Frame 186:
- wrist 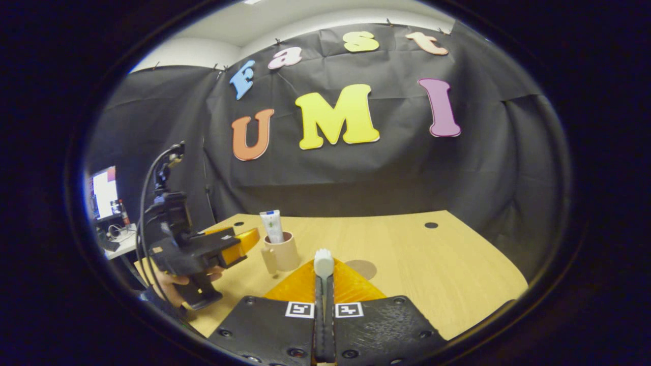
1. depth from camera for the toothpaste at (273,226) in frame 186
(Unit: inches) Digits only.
14.1
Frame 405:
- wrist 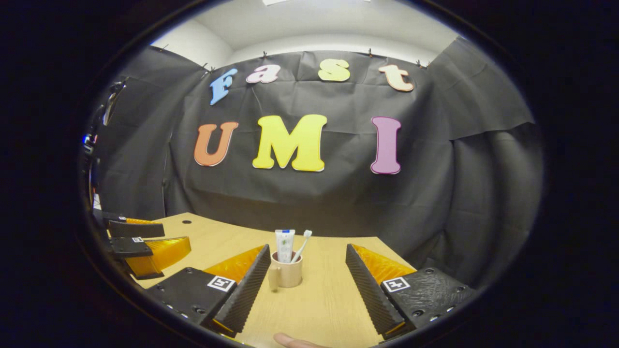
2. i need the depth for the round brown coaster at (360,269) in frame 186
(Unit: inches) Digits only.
13.9
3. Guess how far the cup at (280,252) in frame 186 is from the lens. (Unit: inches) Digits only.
14.0
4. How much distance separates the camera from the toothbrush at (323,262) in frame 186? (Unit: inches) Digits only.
4.5
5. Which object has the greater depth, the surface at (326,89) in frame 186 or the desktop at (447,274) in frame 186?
surface at (326,89) in frame 186
